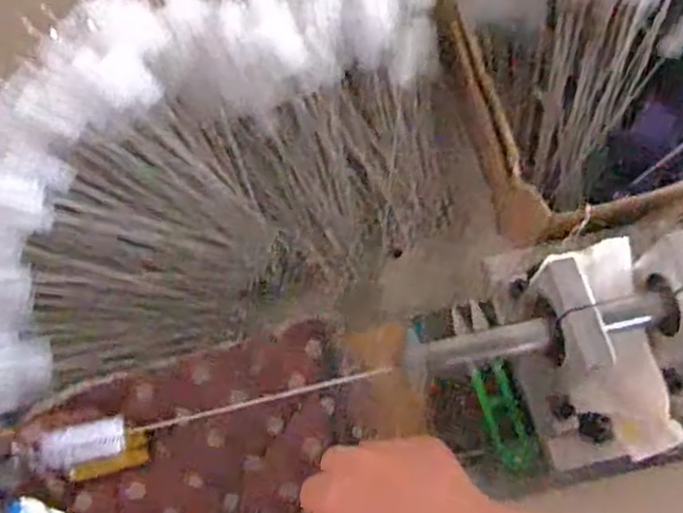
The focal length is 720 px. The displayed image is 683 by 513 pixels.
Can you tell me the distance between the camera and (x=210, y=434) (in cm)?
46.3

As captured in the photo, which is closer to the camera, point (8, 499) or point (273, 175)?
point (8, 499)

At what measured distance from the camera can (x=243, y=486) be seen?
1.534ft

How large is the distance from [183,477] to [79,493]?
0.066 m

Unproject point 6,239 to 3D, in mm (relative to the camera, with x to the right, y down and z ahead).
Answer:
(-216, -11, 456)

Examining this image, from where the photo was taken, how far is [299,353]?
0.486 meters

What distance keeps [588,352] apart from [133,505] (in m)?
0.298

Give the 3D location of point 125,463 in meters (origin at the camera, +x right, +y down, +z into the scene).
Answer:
(-0.139, 0.134, 0.455)

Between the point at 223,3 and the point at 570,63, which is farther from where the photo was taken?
the point at 570,63

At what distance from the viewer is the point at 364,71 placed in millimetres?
526

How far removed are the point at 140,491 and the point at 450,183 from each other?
1.063 feet

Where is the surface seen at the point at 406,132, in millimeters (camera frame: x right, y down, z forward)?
(49, -94, 546)

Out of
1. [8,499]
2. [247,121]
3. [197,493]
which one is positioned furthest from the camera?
[247,121]

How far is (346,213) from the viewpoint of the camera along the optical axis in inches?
21.63

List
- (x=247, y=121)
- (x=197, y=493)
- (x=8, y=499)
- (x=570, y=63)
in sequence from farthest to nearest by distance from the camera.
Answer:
(x=570, y=63), (x=247, y=121), (x=197, y=493), (x=8, y=499)

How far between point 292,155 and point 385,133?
7.1 cm

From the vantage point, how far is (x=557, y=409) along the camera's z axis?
17.03 inches

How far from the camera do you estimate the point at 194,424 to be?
1.519 feet

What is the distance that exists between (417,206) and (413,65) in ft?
0.354

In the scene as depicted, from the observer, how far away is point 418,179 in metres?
0.565

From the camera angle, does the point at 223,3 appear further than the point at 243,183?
No

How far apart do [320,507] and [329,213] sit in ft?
0.717

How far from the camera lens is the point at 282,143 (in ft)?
1.730
